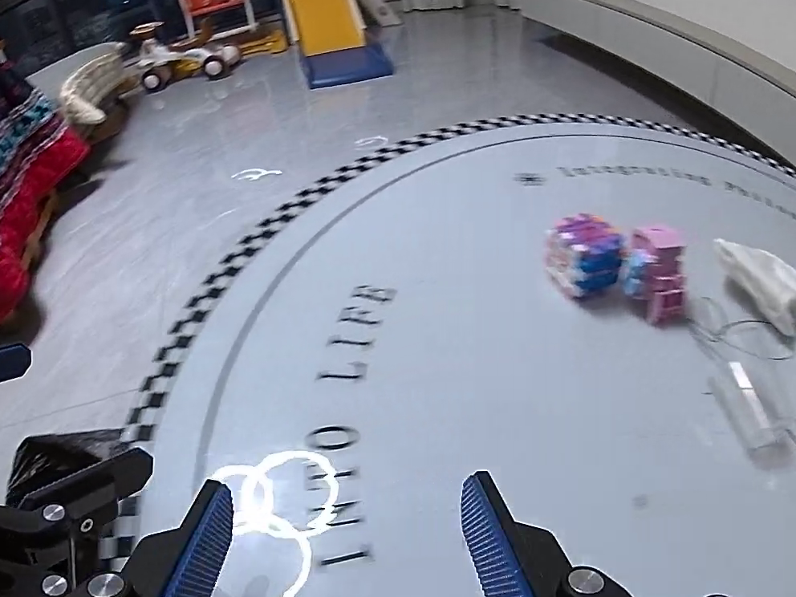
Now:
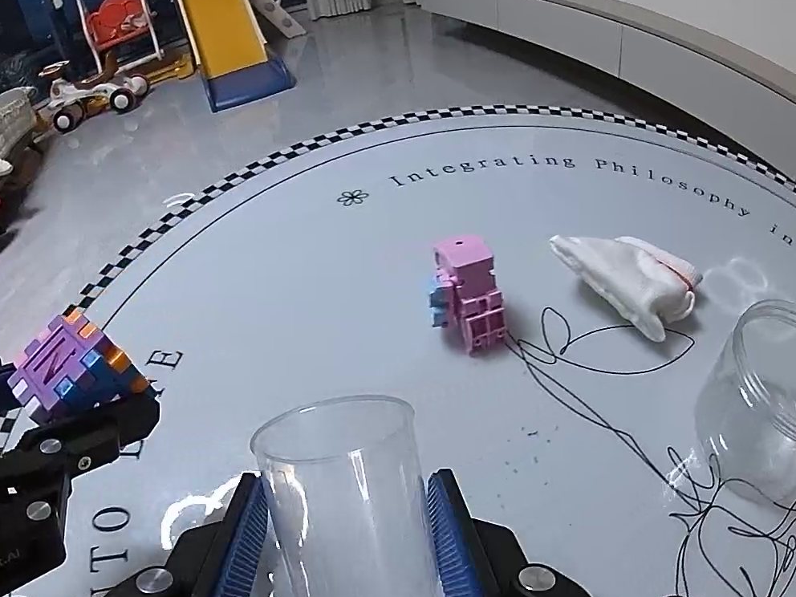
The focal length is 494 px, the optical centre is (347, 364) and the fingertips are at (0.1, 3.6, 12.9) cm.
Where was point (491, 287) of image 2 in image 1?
[676, 271]
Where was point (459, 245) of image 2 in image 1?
[655, 232]
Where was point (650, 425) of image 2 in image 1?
[785, 401]
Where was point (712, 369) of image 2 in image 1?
out of view
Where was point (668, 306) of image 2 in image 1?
out of view
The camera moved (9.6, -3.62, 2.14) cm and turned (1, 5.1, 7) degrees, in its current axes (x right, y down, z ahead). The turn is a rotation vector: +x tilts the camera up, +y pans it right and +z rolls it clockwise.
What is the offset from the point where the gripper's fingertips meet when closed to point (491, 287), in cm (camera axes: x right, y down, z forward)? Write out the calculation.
Match in image 1: (676, 271)
Lens distortion: too large to triangulate
Estimated depth: about 24.4 cm
Right of the camera: about 7.4 cm
Down from the camera: about -4.0 cm
From the fingertips = (right, down, depth) - fingertips = (7.4, -4.0, 24.4) - (0.1, 3.6, 12.9) = (7.3, -7.6, 11.5) cm
Between the fingers? no
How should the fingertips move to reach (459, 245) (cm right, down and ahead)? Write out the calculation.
Match in image 1: (655, 232)
Lens distortion: too large to triangulate
Estimated depth: about 24.3 cm
Right of the camera: about 5.7 cm
Down from the camera: about -6.1 cm
From the fingertips = (right, down, depth) - fingertips = (5.7, -6.1, 24.3) - (0.1, 3.6, 12.9) = (5.6, -9.7, 11.4) cm
Between the fingers? no
